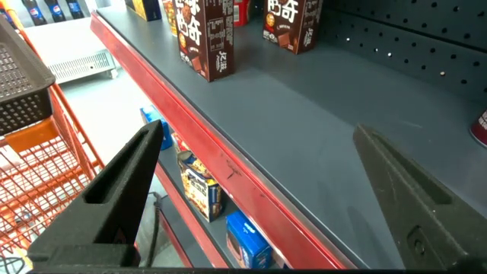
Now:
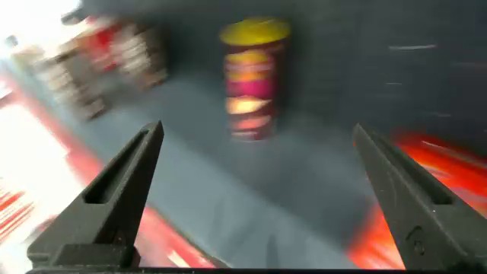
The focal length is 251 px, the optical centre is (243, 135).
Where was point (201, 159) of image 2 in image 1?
hidden
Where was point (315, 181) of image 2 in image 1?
out of view
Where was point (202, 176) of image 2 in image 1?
hidden
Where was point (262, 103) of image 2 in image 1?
out of view
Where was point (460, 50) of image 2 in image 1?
out of view
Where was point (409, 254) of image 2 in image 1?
on the gripper
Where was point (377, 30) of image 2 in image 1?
out of view
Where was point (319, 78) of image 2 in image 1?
out of view
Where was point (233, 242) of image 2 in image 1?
out of view
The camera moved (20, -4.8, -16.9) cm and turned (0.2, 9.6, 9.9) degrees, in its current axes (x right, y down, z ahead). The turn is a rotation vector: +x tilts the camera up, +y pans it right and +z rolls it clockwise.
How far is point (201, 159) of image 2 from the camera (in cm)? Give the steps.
In image 1: hidden, so can't triangulate
Depth ~ 47.0 cm
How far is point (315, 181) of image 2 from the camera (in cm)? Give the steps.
In image 1: out of view, so can't triangulate
Depth ~ 43.2 cm
